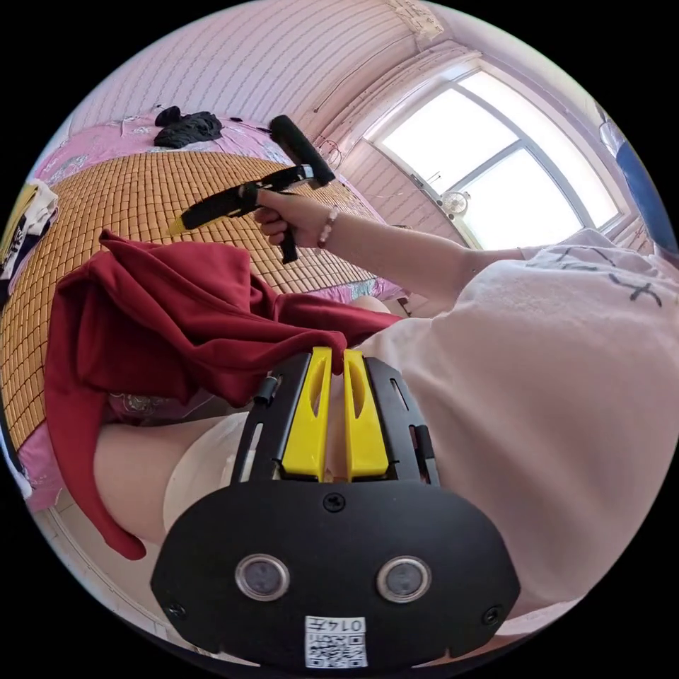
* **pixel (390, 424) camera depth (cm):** 8
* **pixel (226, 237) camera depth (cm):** 38
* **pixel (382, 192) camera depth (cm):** 155
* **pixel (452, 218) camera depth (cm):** 135
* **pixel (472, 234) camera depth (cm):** 141
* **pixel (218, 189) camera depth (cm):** 42
